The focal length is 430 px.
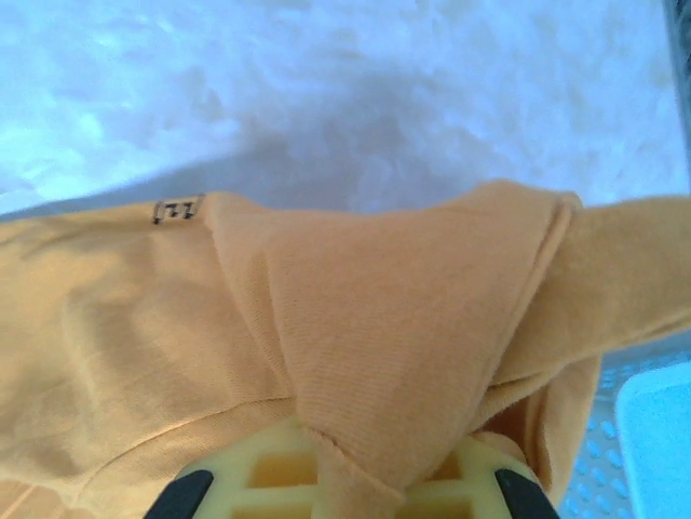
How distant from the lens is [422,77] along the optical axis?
0.304m

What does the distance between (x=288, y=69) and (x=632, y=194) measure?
27.4 centimetres

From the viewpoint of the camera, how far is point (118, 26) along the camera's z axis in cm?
27.0

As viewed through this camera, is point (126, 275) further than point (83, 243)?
No

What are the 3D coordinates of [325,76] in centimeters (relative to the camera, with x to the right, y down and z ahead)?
(-1.4, -12.9, 29.1)

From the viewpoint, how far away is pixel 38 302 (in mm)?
220

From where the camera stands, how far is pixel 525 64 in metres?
0.321

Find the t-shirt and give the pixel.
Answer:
(400,325)

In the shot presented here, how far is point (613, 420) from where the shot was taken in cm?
21.4

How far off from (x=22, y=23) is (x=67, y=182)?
10.4cm

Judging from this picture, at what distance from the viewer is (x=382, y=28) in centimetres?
30.3

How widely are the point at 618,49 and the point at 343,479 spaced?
16.06 inches

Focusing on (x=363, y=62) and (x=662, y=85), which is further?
(x=662, y=85)

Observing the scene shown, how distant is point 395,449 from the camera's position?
0.216 ft

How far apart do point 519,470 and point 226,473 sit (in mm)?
44

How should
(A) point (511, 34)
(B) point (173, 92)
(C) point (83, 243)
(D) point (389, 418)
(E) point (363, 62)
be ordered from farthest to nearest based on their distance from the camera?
(A) point (511, 34) → (E) point (363, 62) → (B) point (173, 92) → (C) point (83, 243) → (D) point (389, 418)

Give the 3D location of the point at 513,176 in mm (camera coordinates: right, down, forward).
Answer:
(122, -63, 308)

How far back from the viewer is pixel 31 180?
25.0 cm
